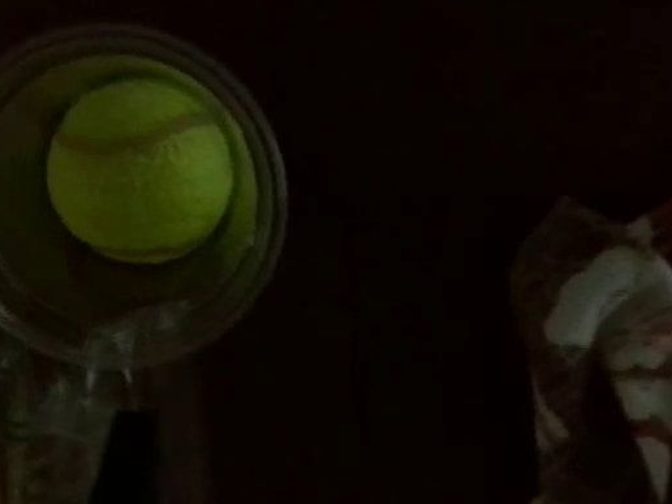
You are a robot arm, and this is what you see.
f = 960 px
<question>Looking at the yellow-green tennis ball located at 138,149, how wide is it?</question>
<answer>5.5 cm</answer>
